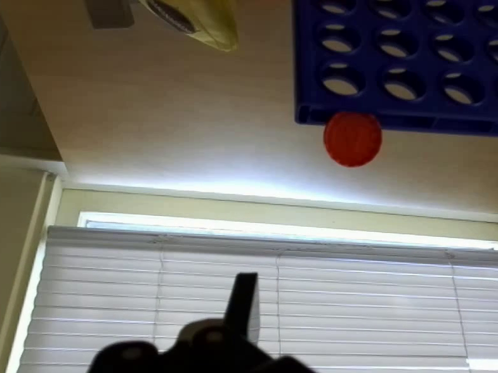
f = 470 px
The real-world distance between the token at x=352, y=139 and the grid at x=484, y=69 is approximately 9.7 cm.
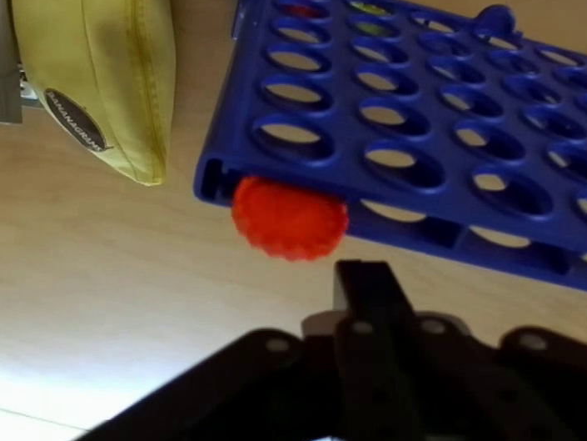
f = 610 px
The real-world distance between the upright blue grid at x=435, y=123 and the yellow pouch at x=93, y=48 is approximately 23.8 cm.
